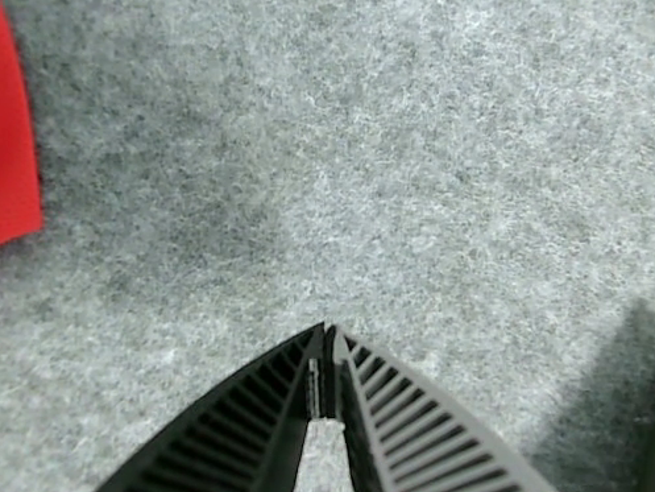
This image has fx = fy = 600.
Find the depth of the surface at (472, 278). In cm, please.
17 centimetres from the camera.

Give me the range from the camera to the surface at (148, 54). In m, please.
0.15 metres from the camera.

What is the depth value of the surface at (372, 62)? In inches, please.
6 inches or so.

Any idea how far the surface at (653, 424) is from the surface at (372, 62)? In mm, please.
Roughly 136 millimetres.

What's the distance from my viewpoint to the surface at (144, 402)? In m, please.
Estimated at 0.16 metres.

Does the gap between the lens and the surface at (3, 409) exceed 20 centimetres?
No.

